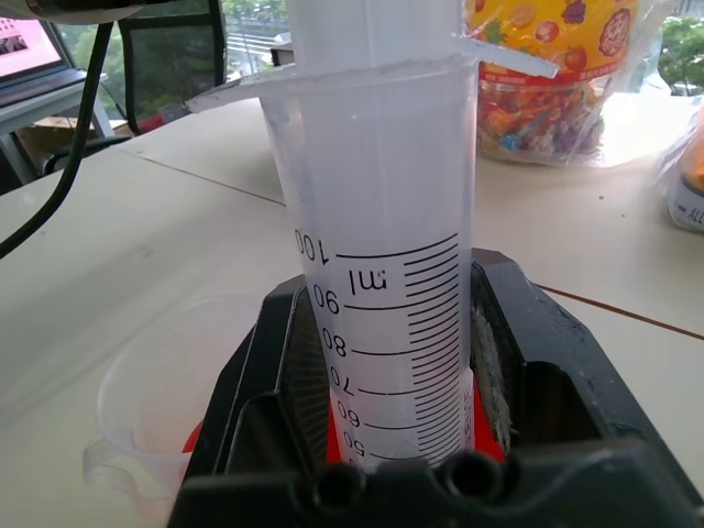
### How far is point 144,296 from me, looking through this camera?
In this image, the depth of point 144,296 is roughly 30.3 cm.

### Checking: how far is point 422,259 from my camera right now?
Point 422,259 lies at roughly 7.1 cm from the camera.

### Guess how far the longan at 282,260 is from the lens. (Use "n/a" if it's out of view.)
n/a

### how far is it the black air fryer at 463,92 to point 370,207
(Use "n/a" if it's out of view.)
n/a

